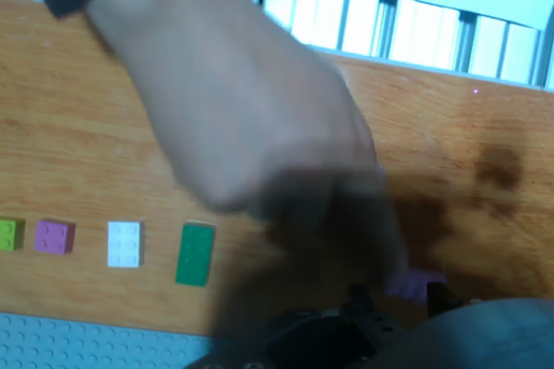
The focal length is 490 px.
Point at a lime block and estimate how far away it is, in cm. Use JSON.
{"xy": [2, 233], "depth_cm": 25.5}
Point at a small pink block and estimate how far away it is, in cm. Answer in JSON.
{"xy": [415, 283], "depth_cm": 27.8}
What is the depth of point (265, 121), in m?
0.20
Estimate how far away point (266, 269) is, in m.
0.27
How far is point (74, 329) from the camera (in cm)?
26.8
